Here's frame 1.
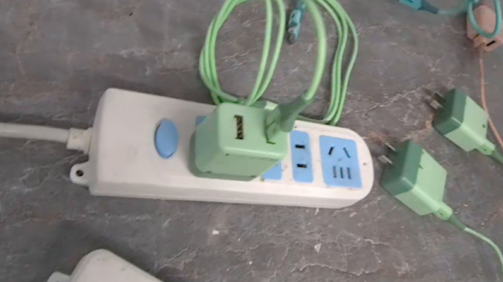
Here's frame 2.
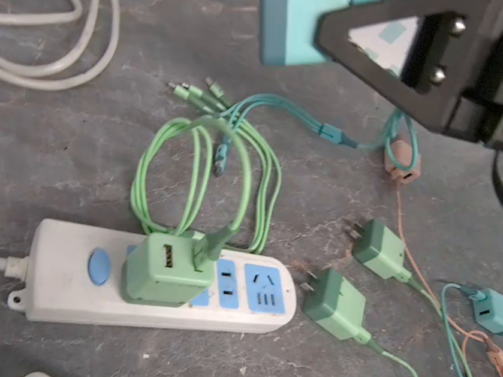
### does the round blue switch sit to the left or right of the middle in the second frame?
Left

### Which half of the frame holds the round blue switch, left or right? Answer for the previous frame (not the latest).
Left

